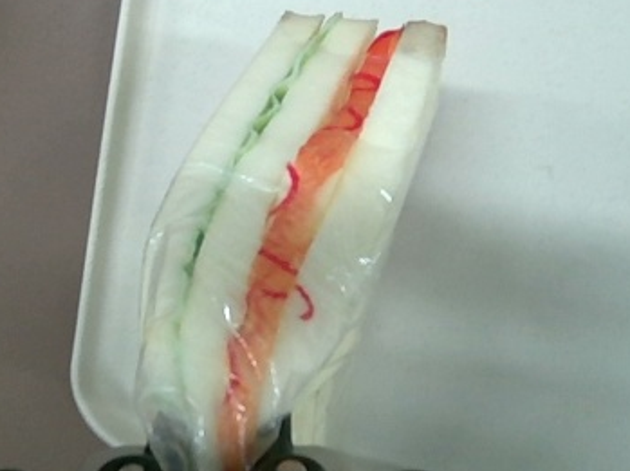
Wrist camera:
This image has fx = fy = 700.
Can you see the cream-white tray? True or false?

true

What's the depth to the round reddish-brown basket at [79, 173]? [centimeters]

I'd need a view that shows the round reddish-brown basket, and this one doesn't.

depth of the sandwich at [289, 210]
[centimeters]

That's 15.7 cm.

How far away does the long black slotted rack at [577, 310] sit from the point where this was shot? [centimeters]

The camera can't see the long black slotted rack from here.

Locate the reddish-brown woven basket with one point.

I don't see the reddish-brown woven basket anywhere in the frame.

